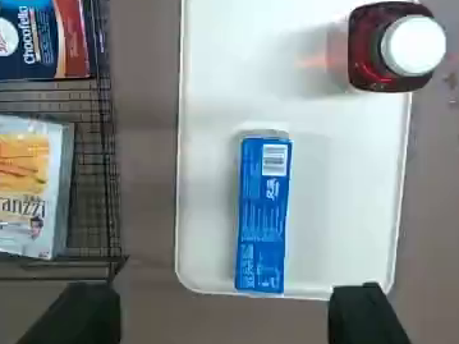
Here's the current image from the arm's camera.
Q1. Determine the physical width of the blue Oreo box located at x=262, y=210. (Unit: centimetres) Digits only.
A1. 5.4

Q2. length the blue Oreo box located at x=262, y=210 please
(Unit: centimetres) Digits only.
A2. 17.9

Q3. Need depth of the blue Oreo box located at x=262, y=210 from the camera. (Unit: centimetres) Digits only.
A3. 53.5

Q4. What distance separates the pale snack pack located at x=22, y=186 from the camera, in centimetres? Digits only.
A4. 55.0

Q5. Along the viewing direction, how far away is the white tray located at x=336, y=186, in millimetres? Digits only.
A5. 592

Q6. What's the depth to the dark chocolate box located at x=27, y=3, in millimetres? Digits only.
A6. 506

